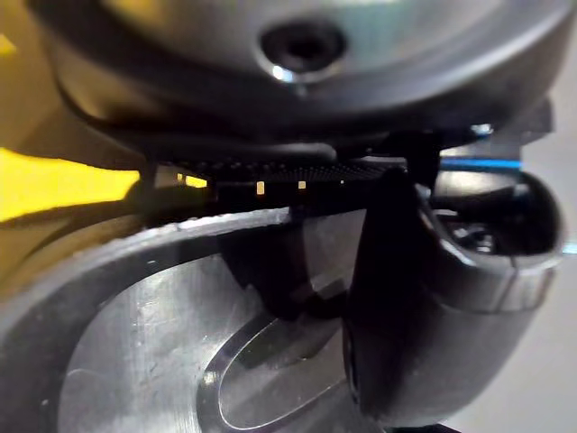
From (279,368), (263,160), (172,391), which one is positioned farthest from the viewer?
(279,368)

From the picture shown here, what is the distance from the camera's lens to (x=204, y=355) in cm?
9.1

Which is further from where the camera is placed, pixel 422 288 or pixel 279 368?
pixel 279 368

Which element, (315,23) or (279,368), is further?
(279,368)

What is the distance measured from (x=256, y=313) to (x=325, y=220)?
4.3 cm

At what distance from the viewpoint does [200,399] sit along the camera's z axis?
0.094 metres

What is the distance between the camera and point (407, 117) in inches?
1.87

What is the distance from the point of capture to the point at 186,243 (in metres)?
0.073

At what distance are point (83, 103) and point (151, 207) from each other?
0.025 meters

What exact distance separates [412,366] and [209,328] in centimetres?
6.3

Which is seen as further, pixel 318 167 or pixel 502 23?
pixel 318 167

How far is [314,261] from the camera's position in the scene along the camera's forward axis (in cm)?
10.7

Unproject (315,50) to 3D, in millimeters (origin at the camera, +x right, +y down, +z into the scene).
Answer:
(2, -28, 41)

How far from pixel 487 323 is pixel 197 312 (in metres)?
0.077

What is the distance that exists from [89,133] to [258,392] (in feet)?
0.345

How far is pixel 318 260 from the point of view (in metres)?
0.108

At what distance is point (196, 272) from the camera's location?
0.082 metres

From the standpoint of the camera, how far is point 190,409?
0.093 metres

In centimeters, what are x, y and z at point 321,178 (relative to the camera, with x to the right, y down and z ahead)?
(0.6, -1.6, 8.0)

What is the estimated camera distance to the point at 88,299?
0.061 metres

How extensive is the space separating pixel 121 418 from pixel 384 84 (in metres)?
0.108

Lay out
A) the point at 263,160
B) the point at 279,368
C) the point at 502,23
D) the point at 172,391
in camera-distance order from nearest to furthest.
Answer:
the point at 502,23
the point at 263,160
the point at 172,391
the point at 279,368

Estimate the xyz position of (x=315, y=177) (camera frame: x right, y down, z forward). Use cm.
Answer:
(0.4, -1.6, 7.9)
